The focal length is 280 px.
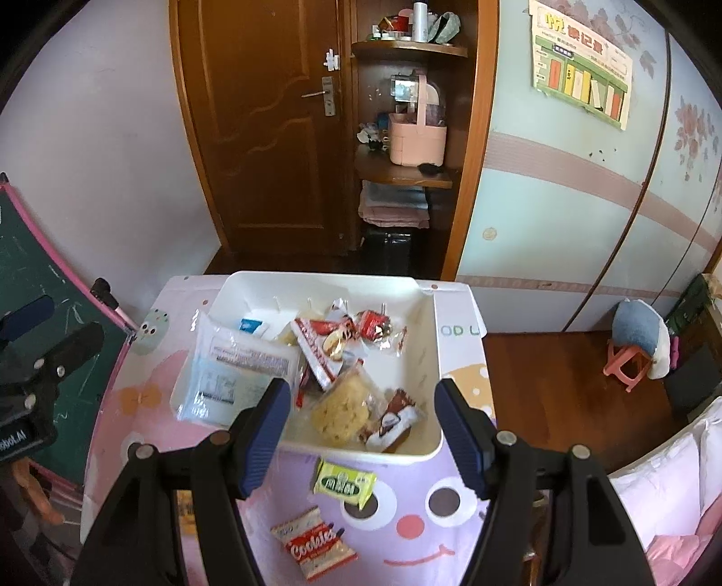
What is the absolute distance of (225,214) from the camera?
1.448 m

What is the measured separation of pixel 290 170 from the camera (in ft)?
4.016

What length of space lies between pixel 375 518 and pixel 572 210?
100.5 cm

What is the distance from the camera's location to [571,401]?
0.971 m

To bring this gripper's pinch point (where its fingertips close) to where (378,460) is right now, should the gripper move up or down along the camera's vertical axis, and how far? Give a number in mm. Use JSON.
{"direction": "down", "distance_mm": 123}

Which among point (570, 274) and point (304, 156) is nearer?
point (570, 274)

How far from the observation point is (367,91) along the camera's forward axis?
3.068 ft

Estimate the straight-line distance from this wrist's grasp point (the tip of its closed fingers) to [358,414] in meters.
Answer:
0.187

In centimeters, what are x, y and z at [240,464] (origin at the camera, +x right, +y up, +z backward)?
(-3.4, -4.4, -6.4)

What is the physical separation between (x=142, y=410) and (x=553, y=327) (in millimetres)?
1594

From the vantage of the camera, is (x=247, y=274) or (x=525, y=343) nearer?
(x=247, y=274)

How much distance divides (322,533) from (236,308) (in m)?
0.353

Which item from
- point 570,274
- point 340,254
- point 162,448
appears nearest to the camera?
point 162,448

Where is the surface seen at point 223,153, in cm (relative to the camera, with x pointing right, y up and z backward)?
(-73.0, 82.7, -114.6)

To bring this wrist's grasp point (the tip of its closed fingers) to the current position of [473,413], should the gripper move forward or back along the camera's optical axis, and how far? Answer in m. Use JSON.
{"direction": "back", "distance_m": 0.043}

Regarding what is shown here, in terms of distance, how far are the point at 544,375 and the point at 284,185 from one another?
1599 mm

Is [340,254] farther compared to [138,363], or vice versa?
[340,254]

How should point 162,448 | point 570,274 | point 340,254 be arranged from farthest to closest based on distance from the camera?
point 340,254, point 570,274, point 162,448

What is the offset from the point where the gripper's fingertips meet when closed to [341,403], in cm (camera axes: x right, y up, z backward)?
(-2.4, -7.0, -17.4)

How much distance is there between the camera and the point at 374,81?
35.21 inches

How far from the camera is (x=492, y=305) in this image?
1068 millimetres

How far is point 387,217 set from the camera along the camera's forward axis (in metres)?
1.038

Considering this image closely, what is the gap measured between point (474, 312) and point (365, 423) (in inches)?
11.04

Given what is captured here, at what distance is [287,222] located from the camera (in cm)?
146.6

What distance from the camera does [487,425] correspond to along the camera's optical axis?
0.080 m

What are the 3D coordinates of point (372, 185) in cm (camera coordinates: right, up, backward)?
(4.7, 55.7, -113.5)

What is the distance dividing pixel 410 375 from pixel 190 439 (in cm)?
33.7
